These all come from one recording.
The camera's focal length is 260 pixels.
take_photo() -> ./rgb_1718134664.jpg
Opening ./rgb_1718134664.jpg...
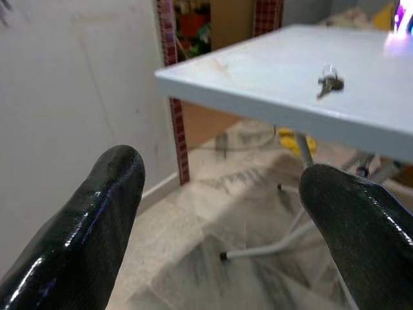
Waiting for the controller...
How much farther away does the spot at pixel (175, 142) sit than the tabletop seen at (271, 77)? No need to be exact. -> 74 cm
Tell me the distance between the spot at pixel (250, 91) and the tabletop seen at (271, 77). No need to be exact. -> 9 cm
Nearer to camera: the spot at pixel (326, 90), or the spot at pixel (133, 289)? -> The spot at pixel (326, 90)
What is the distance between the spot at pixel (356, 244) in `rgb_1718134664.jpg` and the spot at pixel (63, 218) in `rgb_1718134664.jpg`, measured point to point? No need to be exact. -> 8 cm
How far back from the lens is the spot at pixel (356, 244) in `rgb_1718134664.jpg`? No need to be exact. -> 7 cm
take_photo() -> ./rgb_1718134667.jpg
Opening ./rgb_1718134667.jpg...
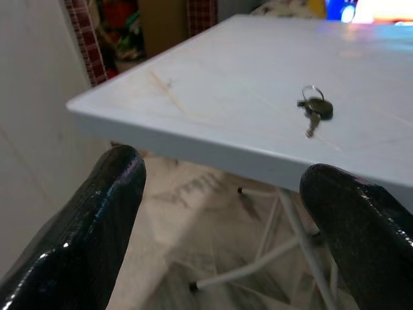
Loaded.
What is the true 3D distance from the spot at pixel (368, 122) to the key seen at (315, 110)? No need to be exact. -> 7 cm
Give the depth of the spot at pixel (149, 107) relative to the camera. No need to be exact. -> 40 cm
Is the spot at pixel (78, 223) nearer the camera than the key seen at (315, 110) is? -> Yes
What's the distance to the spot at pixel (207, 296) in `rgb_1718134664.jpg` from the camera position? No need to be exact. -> 91 cm
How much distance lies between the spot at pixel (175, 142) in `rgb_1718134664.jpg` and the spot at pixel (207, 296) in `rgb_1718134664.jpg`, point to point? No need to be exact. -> 68 cm
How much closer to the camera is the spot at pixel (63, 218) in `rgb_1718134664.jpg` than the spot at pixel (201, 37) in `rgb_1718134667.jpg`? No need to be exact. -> 72 cm
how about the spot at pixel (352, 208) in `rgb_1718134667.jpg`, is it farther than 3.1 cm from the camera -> Yes
